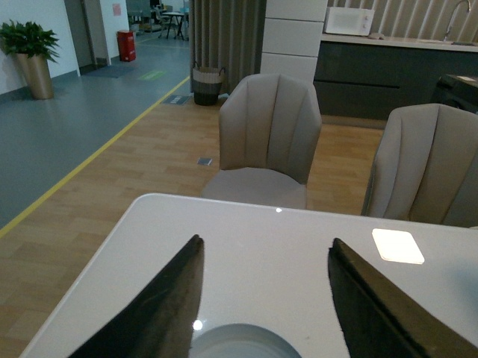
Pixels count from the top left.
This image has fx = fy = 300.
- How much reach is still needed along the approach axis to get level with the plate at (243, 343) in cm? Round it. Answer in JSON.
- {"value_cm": 19}
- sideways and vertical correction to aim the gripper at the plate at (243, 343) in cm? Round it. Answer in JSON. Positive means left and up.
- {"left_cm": 0, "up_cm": -36}
